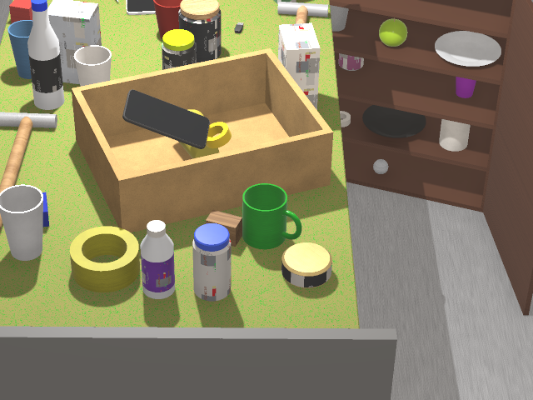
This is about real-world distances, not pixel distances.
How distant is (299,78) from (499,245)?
1364 mm

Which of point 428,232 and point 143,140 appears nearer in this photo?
point 143,140

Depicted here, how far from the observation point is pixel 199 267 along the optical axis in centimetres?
212.5

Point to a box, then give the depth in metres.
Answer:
(301, 57), 2.502 metres

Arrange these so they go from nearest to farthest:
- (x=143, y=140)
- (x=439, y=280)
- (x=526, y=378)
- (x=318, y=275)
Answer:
(x=318, y=275) < (x=143, y=140) < (x=526, y=378) < (x=439, y=280)

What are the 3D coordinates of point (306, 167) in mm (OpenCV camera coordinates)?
(73, -58, 2374)

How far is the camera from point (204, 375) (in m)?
1.737

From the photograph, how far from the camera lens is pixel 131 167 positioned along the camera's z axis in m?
2.446

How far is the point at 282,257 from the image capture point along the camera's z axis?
2.210 m

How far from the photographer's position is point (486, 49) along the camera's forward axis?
3689 millimetres

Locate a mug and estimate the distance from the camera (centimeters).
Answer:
(266, 217), 223.1 centimeters

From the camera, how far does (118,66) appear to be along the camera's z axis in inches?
107.19

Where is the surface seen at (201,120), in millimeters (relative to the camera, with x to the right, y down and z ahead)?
(-120, -146, 2399)

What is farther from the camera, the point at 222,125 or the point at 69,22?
the point at 69,22

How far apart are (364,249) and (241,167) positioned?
57.35 inches

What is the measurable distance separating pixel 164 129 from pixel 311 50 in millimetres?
346

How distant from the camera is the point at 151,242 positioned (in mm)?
2111

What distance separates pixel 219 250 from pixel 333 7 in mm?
1736

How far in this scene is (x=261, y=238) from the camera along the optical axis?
7.419 ft
